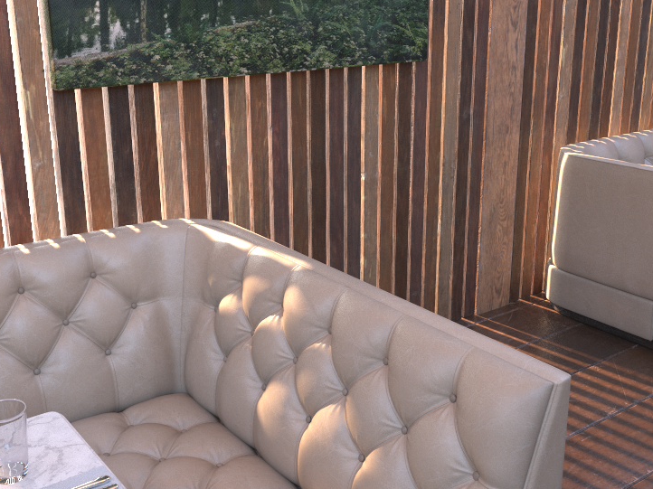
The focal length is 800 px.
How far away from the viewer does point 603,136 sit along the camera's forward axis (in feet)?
14.9

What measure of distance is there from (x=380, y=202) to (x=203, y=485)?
1708mm

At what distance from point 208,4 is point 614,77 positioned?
261 cm

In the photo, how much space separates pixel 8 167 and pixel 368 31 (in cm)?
153

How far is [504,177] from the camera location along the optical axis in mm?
4102

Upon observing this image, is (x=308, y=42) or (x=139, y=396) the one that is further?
(x=308, y=42)

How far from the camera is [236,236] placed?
8.89 feet

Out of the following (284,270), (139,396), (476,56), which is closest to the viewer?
(284,270)

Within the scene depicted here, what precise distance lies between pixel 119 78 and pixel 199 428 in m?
1.20

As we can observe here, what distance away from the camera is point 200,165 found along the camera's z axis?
120 inches

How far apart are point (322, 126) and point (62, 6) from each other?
1.19m

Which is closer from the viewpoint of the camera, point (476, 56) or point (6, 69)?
point (6, 69)

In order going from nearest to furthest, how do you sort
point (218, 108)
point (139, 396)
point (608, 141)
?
point (139, 396) < point (218, 108) < point (608, 141)

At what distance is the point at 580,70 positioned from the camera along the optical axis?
168 inches

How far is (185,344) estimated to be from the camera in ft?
9.23

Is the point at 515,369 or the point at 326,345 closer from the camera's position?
the point at 515,369

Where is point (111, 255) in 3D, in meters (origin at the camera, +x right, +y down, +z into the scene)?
(-0.73, 0.04, 2.69)

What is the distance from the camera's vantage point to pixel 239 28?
9.60ft

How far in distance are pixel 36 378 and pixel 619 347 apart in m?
2.66

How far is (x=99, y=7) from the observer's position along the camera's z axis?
2600 mm

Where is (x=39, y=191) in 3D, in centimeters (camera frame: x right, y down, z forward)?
(-98, -18, 270)

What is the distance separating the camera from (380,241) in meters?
3.71

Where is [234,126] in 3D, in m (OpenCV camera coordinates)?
(-0.36, -0.46, 3.10)
